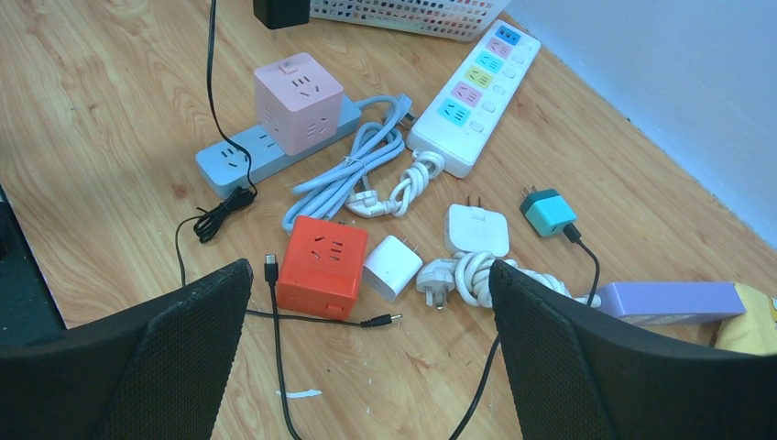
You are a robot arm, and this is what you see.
Query: If your eyes travel up the frame, which of the pink cube at (298, 91) or the adapter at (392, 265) is the final one they meet?
Result: the pink cube
Query: If the gripper must avoid moving toward the pink cube at (298, 91), should it shift right or left in the camera image?
Result: right
